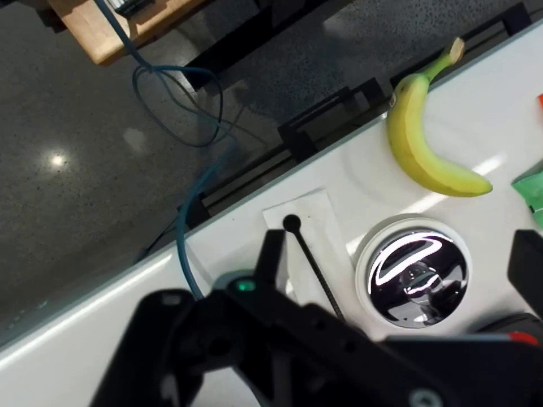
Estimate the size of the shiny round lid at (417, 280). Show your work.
True size ≈ 12.7 cm
Edges: (417, 228), (417, 327)
Size in pixels = 327 - 228 = 99 px
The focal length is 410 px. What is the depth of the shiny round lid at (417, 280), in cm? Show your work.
Depth = focal length * true size / size in pixels = 410 * 12.7 / 99 = 52.6 cm
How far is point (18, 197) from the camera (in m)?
1.315
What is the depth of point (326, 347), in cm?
8.5
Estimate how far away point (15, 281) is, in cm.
136.6
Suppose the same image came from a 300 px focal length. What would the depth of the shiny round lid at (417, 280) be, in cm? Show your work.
Depth = focal length * true size / size in pixels = 300 * 12.7 / 99 = 38.5 cm
